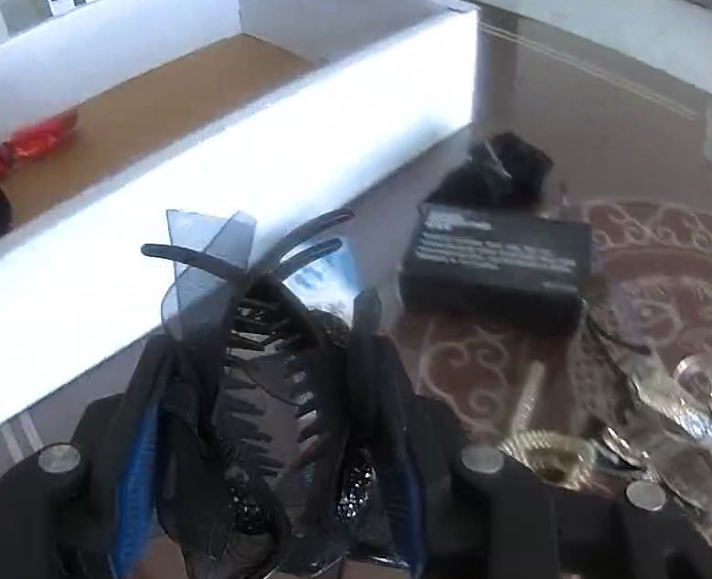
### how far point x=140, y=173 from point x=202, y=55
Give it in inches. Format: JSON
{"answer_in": 14.1}

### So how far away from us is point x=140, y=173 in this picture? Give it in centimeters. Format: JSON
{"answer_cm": 25.1}

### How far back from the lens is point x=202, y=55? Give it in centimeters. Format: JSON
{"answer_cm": 54.6}

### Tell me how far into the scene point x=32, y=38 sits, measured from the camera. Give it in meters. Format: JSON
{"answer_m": 0.415}

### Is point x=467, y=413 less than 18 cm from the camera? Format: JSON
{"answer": false}

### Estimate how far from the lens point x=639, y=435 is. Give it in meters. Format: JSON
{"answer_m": 0.239}

